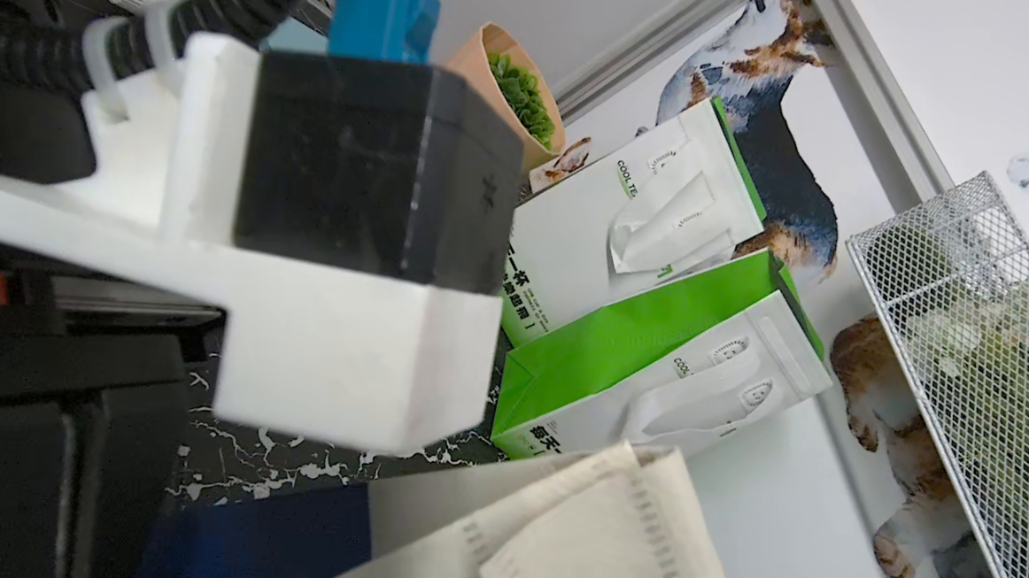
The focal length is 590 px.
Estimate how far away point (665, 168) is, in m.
0.509
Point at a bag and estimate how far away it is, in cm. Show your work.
Pixel: (692, 359)
Edges: (494, 439), (806, 319)
Size in pixels = √((806 − 494)² + (439 − 319)²) = 334 px
True size ≈ 26.5 cm
Distance from the camera = focal length × true size ÷ size in pixels = 590 × 26.5 ÷ 334 = 46.8 cm
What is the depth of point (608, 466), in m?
0.098
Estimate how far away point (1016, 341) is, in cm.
41.0
